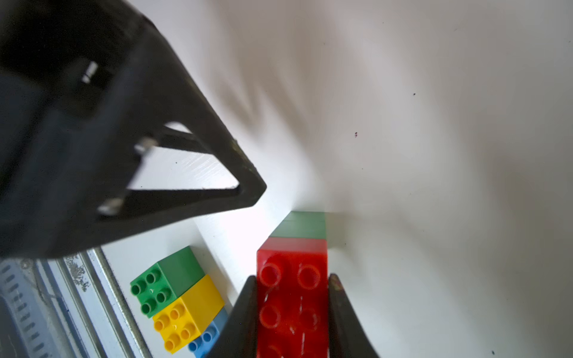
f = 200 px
**Question:** Give the pixel coordinates of a red brick.
**Answer:** 291,254

**Question:** Distance from camera to point 181,18 minus distance to point 512,275: what is it in centimeters? Just the number.
**Answer:** 3.3

**Question:** distance between point 198,39 and point 394,257 in centimeters? Just the number.
**Answer:** 25.5

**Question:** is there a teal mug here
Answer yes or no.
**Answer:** no

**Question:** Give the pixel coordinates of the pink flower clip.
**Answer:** not in the image

